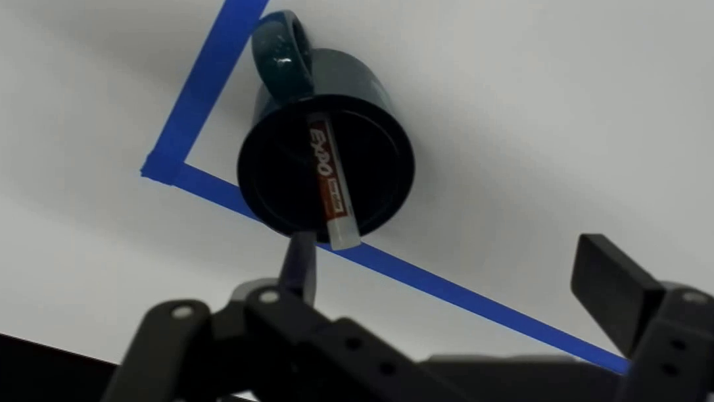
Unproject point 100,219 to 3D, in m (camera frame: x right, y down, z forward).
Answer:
(-0.209, 0.015, 0.391)

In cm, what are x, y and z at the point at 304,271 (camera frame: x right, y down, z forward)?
(-1.4, 1.9, 13.0)

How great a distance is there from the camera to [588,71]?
360 mm

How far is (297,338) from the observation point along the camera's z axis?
96 mm

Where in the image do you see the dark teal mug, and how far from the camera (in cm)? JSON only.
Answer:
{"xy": [351, 73], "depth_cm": 29.8}

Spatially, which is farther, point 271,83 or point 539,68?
point 539,68

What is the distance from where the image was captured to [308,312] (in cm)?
11.0

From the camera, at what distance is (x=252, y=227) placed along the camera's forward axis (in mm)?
413

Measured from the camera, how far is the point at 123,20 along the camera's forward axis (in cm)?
30.6

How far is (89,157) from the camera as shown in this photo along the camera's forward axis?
0.358 m

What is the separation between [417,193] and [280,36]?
0.196 m

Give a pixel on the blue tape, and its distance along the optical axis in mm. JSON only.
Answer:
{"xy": [210, 69], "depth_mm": 330}

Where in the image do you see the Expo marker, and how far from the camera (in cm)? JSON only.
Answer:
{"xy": [332, 183], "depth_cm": 29.7}

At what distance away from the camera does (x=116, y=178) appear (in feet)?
1.216

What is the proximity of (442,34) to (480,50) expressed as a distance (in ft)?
0.101

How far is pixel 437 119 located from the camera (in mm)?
371

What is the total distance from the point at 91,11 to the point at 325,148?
172 millimetres

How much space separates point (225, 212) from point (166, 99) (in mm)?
104

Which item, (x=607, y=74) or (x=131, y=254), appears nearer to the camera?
(x=607, y=74)

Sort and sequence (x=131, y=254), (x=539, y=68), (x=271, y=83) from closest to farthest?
1. (x=271, y=83)
2. (x=539, y=68)
3. (x=131, y=254)
